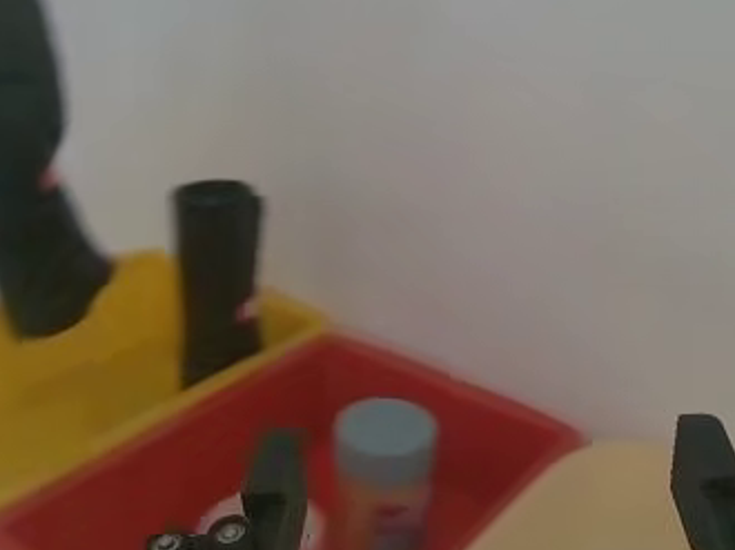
The point at (526, 188) is it farther from camera than the point at (332, 275)?
a: No b: Yes
a
i need the depth for the point at (673, 312)
a: 43.1 cm b: 26.7 cm
a
From this vantage point, how far off is the point at (471, 384)?
a: 105.9 cm b: 50.6 cm
b
